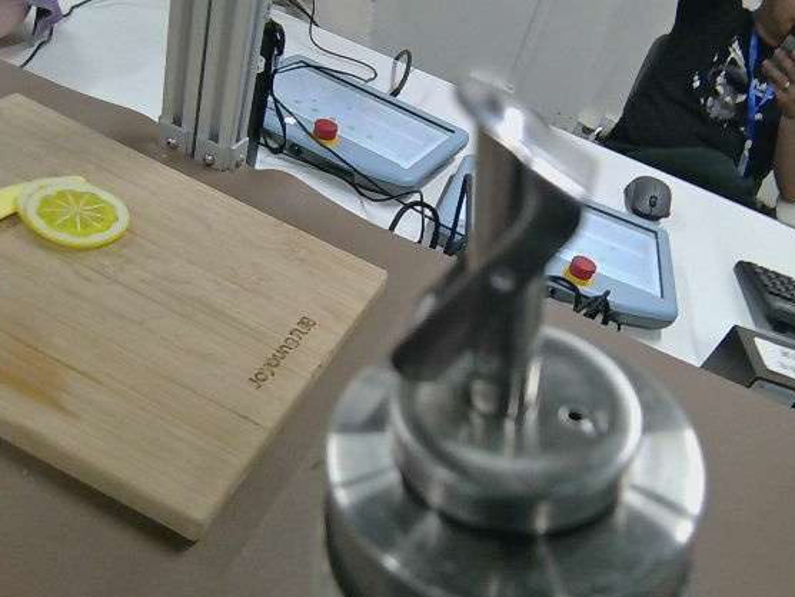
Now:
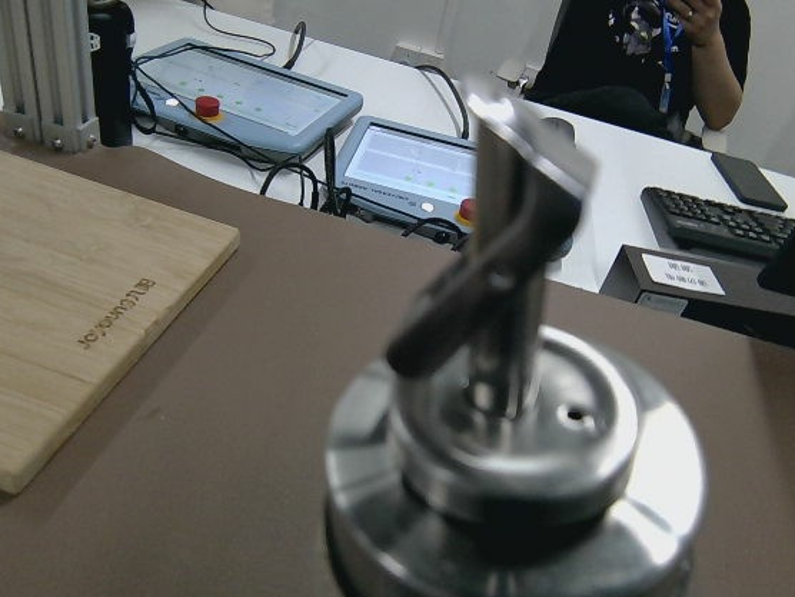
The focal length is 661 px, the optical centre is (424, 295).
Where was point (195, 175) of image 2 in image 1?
[336, 207]
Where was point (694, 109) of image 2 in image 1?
[769, 178]
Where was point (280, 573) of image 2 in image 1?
out of view
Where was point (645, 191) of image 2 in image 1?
[739, 264]
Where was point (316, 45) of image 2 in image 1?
[416, 74]
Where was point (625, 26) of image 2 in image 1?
[710, 89]
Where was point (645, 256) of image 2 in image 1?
[757, 341]
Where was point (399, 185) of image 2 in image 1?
hidden
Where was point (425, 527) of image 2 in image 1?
moved
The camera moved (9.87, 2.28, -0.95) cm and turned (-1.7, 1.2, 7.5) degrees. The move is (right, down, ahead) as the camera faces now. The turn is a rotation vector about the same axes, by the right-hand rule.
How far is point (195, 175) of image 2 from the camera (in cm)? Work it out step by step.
In image 1: (336, 207)
Lens distortion: small
Without the rotation = (336, 207) rotated by (1.7, -1.2, -7.5) degrees = (309, 200)
Shift in x = 309 - 195 = 114 px
Pixels from centre = 309 - 424 = -115 px
Depth = (focal length * move right - pixels from centre * move ahead) / shift = (661 * 9.87 - (-115) * (-0.95)) / 114 = (6524.07 - 109.25) / 114 = 6414.82 / 114 = 56.3 cm
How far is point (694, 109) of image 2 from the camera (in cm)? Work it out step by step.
In image 1: (769, 178)
Lens distortion: small
Without the rotation = (769, 178) rotated by (1.7, -1.2, -7.5) degrees = (734, 116)
Shift in x = 734 - 694 = 40 px
Pixels from centre = 734 - 424 = 310 px
Depth = (focal length * move right - pixels from centre * move ahead) / shift = (661 * 9.87 - 310 * (-0.95)) / 40 = (6524.07 - (-294.5)) / 40 = 6818.57 / 40 = 170.5 cm
